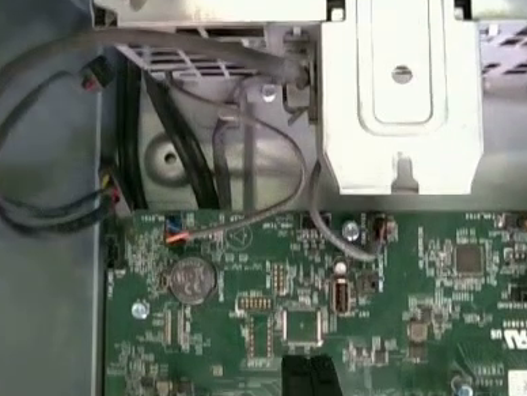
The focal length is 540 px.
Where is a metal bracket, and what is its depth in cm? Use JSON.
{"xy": [400, 59], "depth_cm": 16.3}
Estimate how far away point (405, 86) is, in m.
0.162
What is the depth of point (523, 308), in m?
0.234
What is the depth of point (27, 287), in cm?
17.6
